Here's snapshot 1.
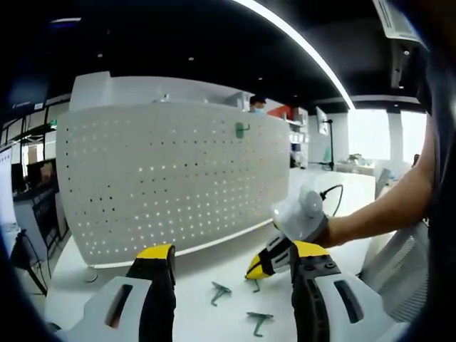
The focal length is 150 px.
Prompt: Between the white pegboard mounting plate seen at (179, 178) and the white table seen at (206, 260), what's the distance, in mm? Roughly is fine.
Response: 211 millimetres

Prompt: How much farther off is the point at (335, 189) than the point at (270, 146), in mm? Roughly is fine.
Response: 381 millimetres

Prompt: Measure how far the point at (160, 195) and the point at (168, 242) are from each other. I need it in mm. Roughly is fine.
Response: 123 millimetres

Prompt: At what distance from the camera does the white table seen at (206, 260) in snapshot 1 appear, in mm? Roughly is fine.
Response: 330 millimetres

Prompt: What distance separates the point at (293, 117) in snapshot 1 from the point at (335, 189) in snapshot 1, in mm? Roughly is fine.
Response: 4208 millimetres

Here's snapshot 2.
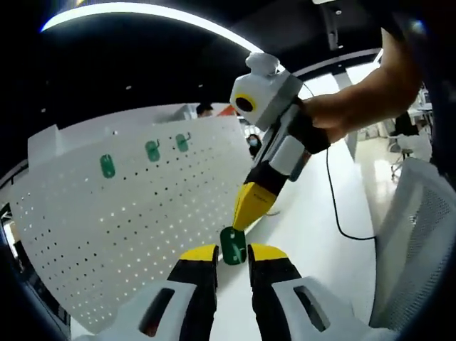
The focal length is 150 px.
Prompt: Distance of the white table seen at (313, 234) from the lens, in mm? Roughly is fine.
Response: 317 millimetres

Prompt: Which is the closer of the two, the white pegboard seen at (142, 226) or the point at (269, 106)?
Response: the point at (269, 106)

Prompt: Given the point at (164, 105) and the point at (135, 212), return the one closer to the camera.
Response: the point at (135, 212)

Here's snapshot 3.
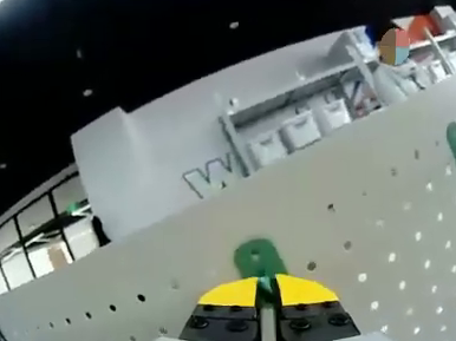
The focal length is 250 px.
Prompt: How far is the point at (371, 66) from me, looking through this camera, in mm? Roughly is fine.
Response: 2090 millimetres

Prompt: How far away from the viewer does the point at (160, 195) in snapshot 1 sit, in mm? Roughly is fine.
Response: 307 millimetres

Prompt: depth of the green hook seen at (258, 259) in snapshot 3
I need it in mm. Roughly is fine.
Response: 136 millimetres

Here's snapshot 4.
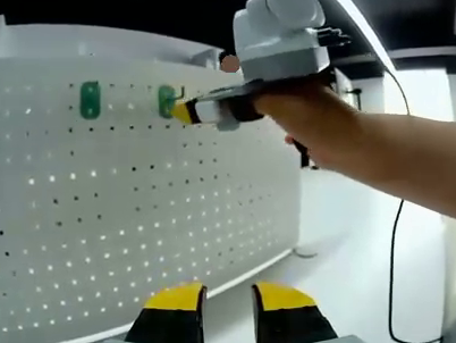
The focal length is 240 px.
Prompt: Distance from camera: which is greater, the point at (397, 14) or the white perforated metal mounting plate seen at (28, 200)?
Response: the point at (397, 14)

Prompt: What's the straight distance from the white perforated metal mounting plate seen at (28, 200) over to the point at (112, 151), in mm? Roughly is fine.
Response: 119 millimetres

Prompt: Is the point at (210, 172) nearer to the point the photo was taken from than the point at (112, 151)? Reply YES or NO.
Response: NO

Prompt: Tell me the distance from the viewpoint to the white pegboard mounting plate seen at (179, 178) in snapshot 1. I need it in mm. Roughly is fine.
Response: 328 millimetres

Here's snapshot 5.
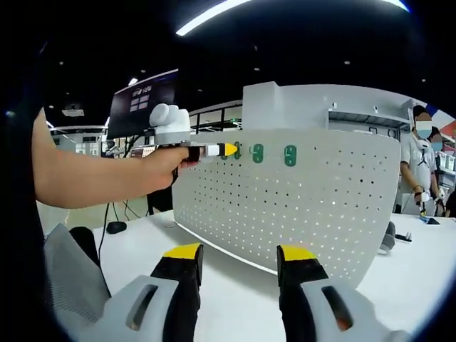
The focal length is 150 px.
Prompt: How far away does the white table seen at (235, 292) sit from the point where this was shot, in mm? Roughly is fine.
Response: 276 millimetres

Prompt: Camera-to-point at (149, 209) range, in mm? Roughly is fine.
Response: 891 millimetres

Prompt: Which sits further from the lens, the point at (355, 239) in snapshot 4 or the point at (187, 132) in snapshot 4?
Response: the point at (355, 239) in snapshot 4

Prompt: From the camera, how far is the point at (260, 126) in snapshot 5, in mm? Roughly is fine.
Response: 2818 millimetres

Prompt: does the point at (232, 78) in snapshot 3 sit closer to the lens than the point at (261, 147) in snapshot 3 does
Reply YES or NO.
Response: NO

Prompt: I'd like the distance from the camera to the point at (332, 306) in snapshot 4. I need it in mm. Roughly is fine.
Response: 313 millimetres

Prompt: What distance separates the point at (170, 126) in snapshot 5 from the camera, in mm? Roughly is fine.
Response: 230 millimetres

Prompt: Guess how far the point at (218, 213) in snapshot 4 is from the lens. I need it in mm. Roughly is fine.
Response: 378 millimetres

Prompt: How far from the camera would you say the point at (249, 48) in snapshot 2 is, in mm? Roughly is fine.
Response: 1850 millimetres

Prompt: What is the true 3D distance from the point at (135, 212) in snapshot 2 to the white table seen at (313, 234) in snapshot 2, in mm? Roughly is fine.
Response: 402 millimetres

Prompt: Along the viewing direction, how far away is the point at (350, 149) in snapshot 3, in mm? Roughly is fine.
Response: 140 millimetres

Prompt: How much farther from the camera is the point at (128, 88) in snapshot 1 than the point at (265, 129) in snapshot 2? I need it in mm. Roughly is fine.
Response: 1787 millimetres

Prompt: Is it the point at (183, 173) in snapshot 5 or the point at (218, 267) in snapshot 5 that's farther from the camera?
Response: the point at (183, 173) in snapshot 5

